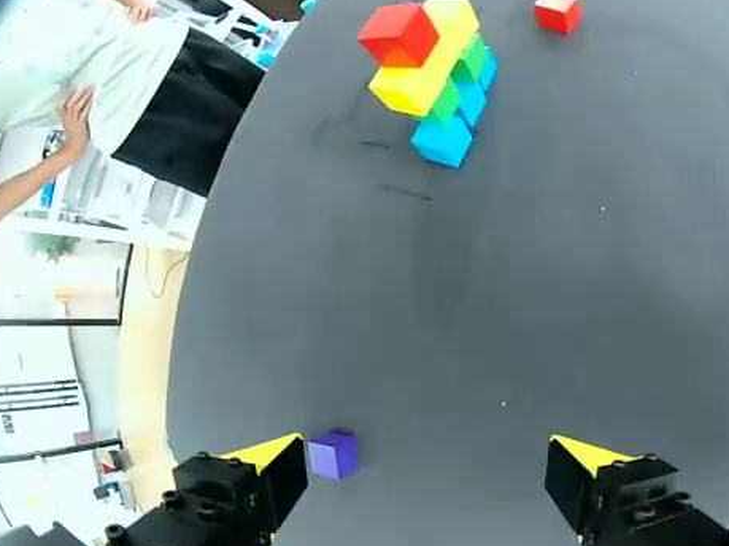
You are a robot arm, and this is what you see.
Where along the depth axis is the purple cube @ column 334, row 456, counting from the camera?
9.2 inches.
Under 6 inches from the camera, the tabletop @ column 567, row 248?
No.
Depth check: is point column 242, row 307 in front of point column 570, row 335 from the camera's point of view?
No.
